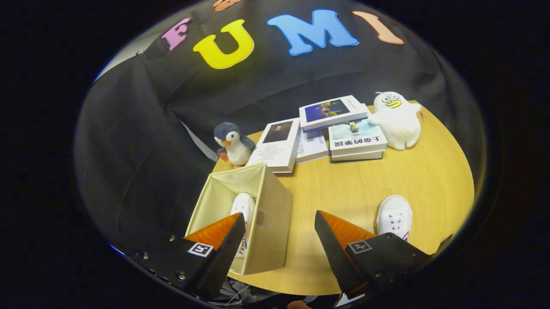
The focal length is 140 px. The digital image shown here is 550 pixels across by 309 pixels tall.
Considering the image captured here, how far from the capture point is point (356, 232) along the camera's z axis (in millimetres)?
87

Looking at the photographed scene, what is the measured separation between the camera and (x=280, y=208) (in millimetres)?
309

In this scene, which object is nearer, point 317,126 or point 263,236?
point 263,236

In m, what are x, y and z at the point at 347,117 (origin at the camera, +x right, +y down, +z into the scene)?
(0.226, -0.161, 0.411)

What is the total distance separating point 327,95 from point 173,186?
118.5 centimetres

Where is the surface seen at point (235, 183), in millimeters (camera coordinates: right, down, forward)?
(-124, 78, 380)

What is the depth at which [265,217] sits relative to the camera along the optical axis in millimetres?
237

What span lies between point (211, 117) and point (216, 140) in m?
0.474

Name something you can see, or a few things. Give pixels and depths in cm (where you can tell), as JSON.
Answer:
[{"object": "plush penguin", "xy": [233, 143], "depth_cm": 52.3}, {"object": "round table", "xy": [365, 189], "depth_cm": 31.5}, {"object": "white plush duck", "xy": [397, 120]}, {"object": "open beige storage box", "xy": [270, 206], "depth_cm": 26.9}]

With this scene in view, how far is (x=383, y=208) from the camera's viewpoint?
231mm

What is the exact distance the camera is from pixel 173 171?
0.809 meters

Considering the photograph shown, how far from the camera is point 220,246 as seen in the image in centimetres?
7.6

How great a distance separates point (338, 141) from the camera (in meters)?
0.383

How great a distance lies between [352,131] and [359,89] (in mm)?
409

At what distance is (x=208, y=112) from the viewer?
0.813 metres

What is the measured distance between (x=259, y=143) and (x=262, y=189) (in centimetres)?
35.4

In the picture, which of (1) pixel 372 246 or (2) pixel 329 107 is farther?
(2) pixel 329 107

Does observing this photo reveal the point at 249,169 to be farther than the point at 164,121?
No
